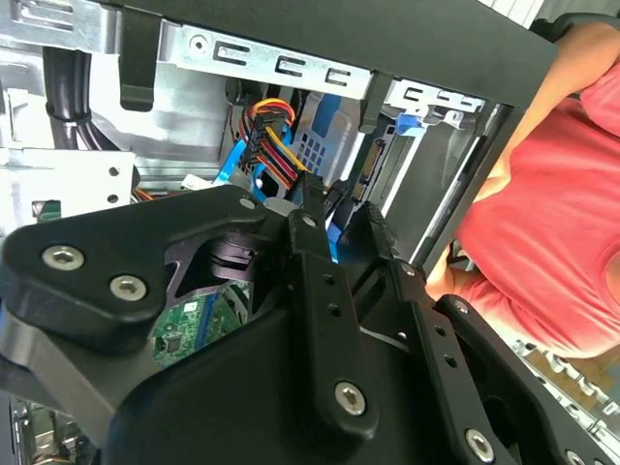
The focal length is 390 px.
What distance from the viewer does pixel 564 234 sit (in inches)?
26.37

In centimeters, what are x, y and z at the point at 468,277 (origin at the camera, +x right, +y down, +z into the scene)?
(35.2, 10.3, 84.3)

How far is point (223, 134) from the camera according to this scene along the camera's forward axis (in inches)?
12.80

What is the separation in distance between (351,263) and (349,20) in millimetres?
86

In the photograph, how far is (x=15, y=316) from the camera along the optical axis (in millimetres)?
62

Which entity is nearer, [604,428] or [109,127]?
[109,127]

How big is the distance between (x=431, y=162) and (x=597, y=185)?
1.750 feet

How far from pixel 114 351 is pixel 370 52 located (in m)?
0.131

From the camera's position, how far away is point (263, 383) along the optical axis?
0.067 meters

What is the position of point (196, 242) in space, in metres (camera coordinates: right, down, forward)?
(-0.027, 0.003, 0.092)

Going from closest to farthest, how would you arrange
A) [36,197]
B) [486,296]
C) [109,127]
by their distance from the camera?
[36,197]
[109,127]
[486,296]

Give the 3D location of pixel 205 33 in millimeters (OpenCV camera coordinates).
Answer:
(-29, -56, 109)

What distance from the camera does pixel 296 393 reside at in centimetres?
6.6

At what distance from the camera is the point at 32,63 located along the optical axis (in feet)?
0.584

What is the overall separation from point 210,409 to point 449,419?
0.135 feet

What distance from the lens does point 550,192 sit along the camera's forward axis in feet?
2.241

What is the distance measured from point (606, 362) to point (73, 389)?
2.886 metres

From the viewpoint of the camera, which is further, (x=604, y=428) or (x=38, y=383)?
(x=604, y=428)

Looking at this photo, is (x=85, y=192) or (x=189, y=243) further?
(x=85, y=192)

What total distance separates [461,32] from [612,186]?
62.2 centimetres

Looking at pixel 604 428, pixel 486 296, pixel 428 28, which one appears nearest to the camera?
pixel 428 28

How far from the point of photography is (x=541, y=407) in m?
0.085

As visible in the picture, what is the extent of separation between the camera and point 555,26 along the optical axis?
2.087ft
